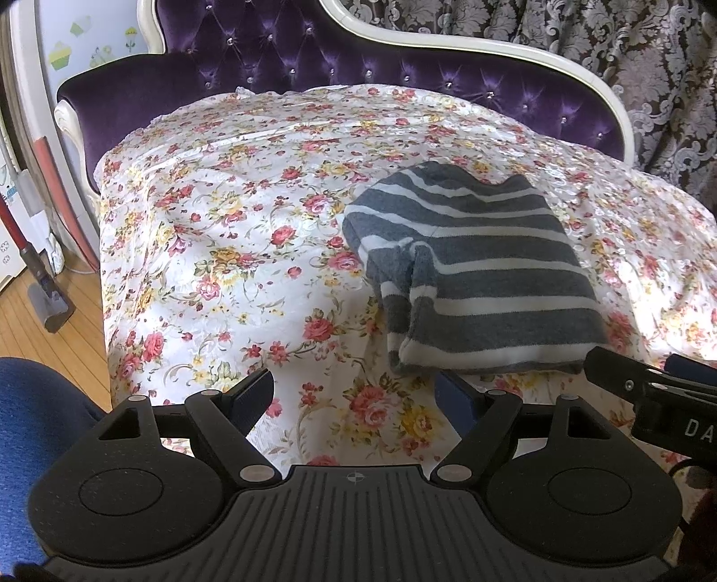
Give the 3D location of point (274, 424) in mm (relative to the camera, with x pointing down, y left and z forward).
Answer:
(76, 49, 189)

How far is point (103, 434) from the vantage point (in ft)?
0.21

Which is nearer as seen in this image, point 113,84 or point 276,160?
point 276,160

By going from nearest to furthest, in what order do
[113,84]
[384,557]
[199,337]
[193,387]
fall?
[384,557] → [193,387] → [199,337] → [113,84]

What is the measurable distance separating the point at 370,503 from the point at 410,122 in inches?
23.02

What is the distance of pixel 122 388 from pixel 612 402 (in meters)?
0.38

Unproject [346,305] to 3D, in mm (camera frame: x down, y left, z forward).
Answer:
(4, 6, 252)

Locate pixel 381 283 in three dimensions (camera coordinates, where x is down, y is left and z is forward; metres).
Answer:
(-0.010, -0.018, 0.220)

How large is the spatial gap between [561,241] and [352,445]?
0.23 metres

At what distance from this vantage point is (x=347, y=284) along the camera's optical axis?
10.51 inches

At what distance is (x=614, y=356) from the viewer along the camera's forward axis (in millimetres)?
115

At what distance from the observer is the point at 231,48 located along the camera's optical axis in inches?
23.85

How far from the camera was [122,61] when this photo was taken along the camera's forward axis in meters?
0.46

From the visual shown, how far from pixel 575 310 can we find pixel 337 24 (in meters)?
0.81

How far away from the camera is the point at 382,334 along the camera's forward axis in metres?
0.23

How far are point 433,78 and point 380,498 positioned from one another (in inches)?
31.45

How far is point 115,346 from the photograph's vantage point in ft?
0.80

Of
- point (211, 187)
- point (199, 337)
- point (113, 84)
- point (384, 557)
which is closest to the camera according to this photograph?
point (384, 557)

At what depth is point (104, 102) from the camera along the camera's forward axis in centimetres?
44.2

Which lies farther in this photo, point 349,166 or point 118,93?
point 118,93

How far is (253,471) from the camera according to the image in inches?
2.38

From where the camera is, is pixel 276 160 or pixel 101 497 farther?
pixel 276 160

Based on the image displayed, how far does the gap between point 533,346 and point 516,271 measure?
6.3cm
